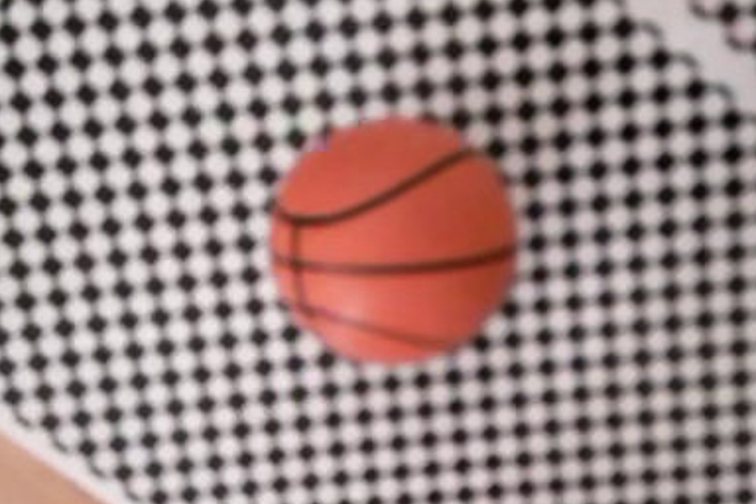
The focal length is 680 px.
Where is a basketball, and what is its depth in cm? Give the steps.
Position in the image: (396, 241)
Endpoints: (270, 240), (514, 240)
Size in pixels = 514 - 270 = 244 px
Physical size ≈ 5.6 cm
Distance = focal length * physical size / size in pixels = 680 * 5.6 / 244 = 15.6 cm
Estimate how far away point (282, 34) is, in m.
0.19
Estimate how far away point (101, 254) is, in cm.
20.2
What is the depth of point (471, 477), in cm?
22.1
